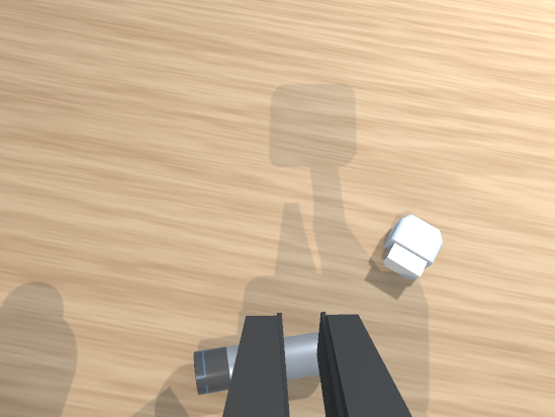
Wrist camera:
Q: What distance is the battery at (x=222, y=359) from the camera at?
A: 228 millimetres
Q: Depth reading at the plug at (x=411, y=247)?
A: 265 millimetres
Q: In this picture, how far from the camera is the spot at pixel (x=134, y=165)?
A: 283 millimetres
